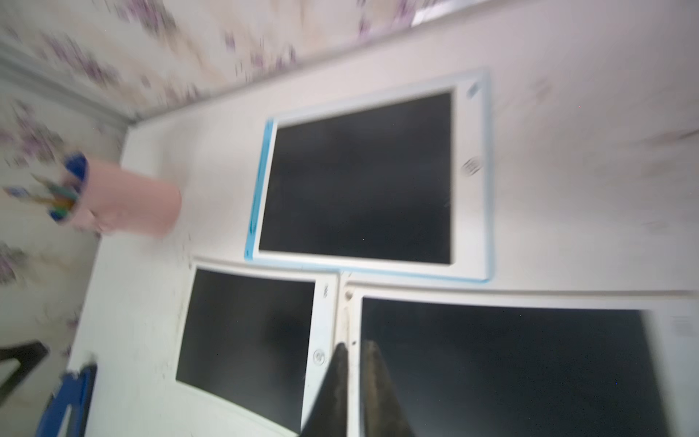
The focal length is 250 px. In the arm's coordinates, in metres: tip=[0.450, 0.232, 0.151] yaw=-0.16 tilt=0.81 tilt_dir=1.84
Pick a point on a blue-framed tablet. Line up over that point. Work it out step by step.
Blue-framed tablet: at (359, 181)
Where the gripper would land: (417, 317)
Gap right in the image ≈ -0.054 m
Gap up in the image ≈ 0.130 m
Image right, in the arm's axes = (cos(yaw), sin(yaw)) = (cos(-0.16), sin(-0.16)) = (0.987, -0.159)
Image up, in the arm's axes = (-sin(yaw), cos(yaw)) = (0.159, 0.987)
Move = gap right · image right + gap up · image up = -0.054 · (0.987, -0.159) + 0.130 · (0.159, 0.987) = (-0.033, 0.137) m
Goal = tip + move = (0.450, 0.232) + (-0.033, 0.137) = (0.417, 0.369) m
Distance to move = √((-0.033)² + 0.137²) = 0.141 m
Lined up to begin with (within 0.02 m)? 0.141 ≥ 0.02, so no
